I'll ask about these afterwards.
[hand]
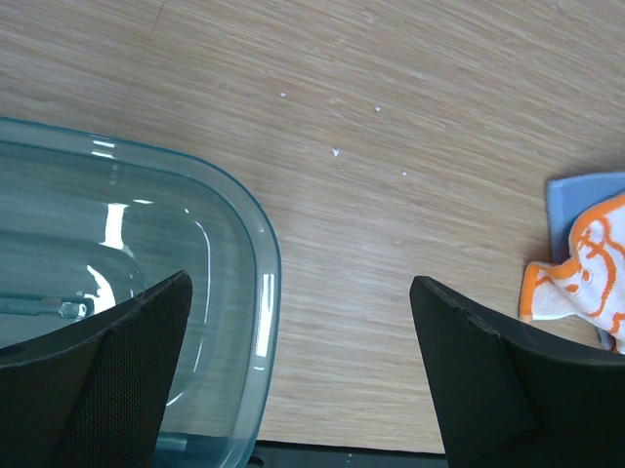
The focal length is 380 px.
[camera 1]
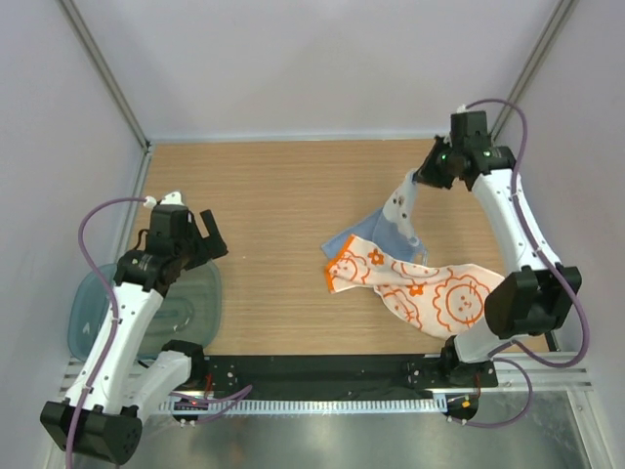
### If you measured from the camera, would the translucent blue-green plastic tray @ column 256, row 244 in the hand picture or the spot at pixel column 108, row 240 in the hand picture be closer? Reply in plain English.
The translucent blue-green plastic tray @ column 256, row 244 in the hand picture, by the look of it.

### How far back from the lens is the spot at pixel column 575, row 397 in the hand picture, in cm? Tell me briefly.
Estimated at 6.1 cm.

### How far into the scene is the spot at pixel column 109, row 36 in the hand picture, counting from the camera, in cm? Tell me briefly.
Its depth is about 27.0 cm.

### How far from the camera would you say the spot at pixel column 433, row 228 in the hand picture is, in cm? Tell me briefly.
Approximately 35.6 cm.

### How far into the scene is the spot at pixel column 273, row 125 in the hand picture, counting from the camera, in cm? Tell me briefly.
30.7 cm, roughly.

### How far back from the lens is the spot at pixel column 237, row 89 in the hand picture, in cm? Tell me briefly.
Roughly 29.6 cm from the viewpoint.

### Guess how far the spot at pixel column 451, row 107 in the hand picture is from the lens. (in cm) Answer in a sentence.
The spot at pixel column 451, row 107 in the hand picture sits about 34.2 cm away.

